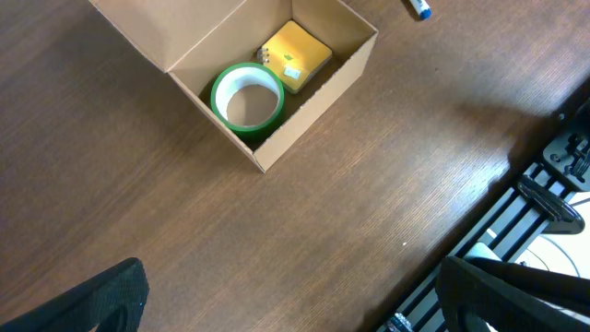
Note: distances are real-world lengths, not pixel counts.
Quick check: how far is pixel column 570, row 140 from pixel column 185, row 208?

48.7 cm

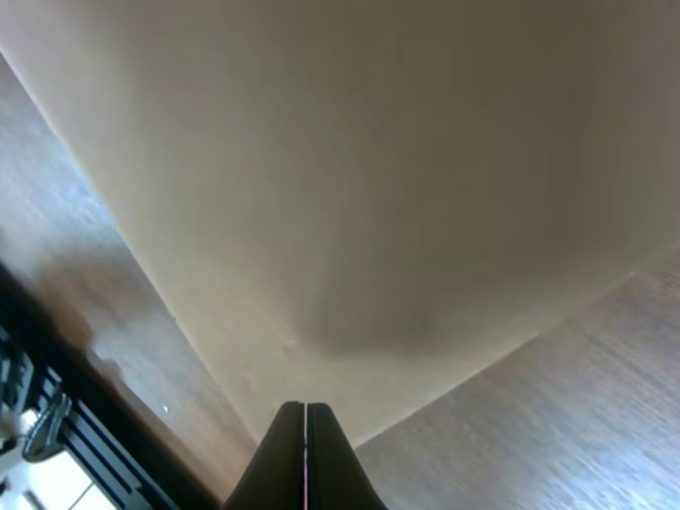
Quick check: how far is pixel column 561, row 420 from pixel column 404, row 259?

10.0 cm

